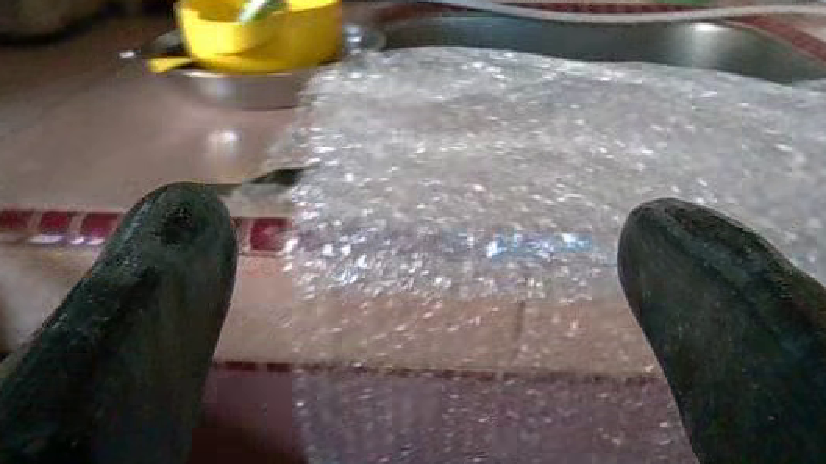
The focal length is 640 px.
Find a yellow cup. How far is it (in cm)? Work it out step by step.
Position in the image: (295, 38)
Edge pixels: (184, 39), (340, 18)
Span in pixels = sqrt((340 - 184)^2 + (39 - 18)^2) = 157 px
True span: about 10.5 cm
Distance = focal length * true span / span in pixels = 640 * 10.5 / 157 = 42.8 cm
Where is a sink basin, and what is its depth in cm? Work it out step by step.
Position in the image: (726, 47)
Edge pixels: (399, 21), (811, 58)
Span in pixels = sqrt((811 - 399)^2 + (58 - 21)^2) = 414 px
True span: about 39.6 cm
Distance = focal length * true span / span in pixels = 640 * 39.6 / 414 = 61.2 cm
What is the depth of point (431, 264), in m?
0.262
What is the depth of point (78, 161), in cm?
34.4
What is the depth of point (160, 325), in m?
0.072
